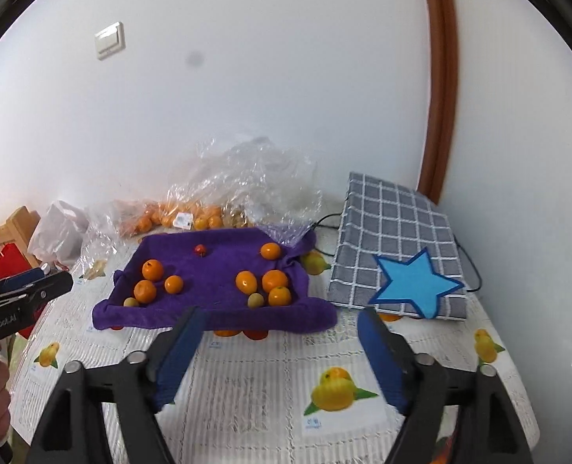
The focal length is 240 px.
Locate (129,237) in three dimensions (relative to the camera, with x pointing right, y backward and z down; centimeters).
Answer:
(-38.6, -50.9, 0.9)

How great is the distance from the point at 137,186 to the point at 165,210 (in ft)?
0.458

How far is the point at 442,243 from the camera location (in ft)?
1.304

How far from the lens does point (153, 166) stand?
563mm

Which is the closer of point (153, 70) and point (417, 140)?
point (153, 70)

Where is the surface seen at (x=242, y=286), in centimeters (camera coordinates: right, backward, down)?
(-6.6, -36.3, 8.3)

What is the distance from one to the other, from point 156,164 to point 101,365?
19.71 inches

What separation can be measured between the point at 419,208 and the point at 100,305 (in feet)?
2.095

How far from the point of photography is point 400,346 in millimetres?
73

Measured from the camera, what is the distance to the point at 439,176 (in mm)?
547

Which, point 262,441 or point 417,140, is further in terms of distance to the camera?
point 417,140

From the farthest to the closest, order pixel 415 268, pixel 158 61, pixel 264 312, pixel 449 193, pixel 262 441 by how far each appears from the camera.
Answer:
pixel 449 193 → pixel 158 61 → pixel 415 268 → pixel 264 312 → pixel 262 441

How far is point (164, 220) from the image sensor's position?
55.8 centimetres

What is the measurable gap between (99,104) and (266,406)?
75.1 cm

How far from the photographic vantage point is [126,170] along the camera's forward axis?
0.561m

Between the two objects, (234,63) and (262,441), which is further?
(234,63)

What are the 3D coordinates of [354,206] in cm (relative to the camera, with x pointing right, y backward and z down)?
(13.5, -46.5, -5.0)

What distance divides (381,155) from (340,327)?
0.459m

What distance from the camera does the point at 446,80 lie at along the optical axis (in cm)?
40.1

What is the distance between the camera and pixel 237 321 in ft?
1.026

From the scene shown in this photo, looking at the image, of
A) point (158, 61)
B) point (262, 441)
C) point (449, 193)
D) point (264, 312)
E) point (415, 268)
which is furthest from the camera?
point (449, 193)

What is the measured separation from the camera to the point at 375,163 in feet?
1.933

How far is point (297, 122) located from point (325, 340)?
0.463 meters
